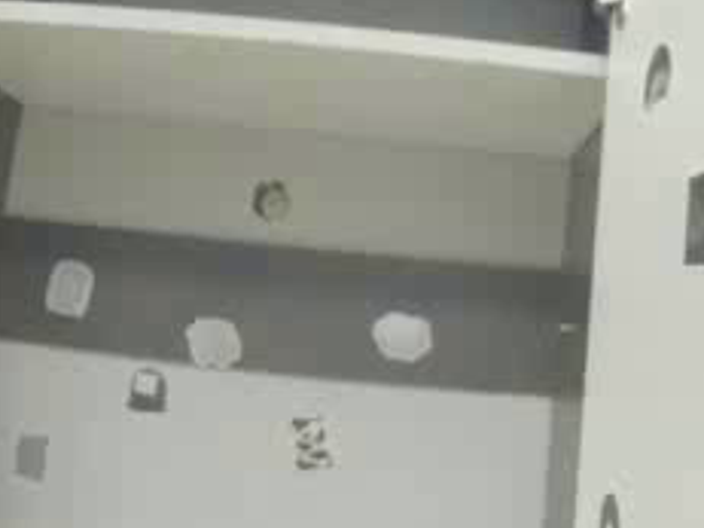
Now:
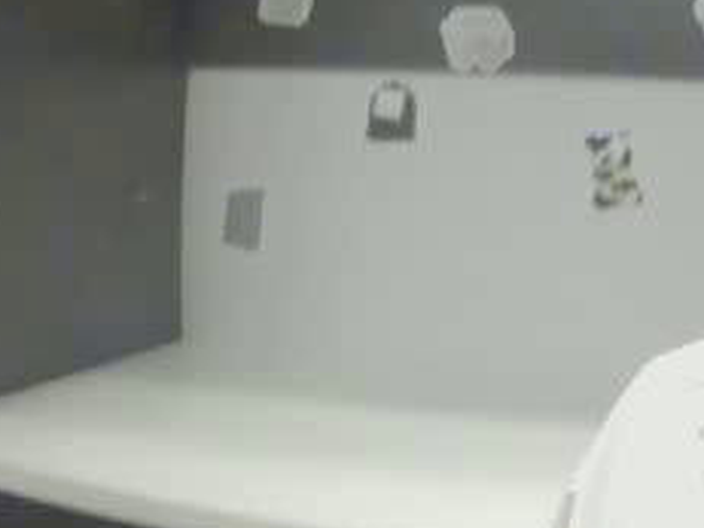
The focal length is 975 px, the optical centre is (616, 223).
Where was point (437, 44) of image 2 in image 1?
[183, 343]
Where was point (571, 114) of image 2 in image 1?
[281, 401]
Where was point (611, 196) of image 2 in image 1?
[309, 462]
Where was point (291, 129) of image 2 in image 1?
[68, 394]
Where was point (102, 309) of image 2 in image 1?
out of view
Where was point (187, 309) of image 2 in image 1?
out of view
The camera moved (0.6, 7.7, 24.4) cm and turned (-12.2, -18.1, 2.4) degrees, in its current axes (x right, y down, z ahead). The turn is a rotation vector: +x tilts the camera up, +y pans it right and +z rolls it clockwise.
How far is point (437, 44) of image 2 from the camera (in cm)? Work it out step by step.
In image 1: (183, 343)
Lens distortion: too large to triangulate
Depth ≈ 62.0 cm
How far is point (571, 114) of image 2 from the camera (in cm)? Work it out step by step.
In image 1: (281, 401)
Lens distortion: too large to triangulate
Depth ≈ 61.7 cm
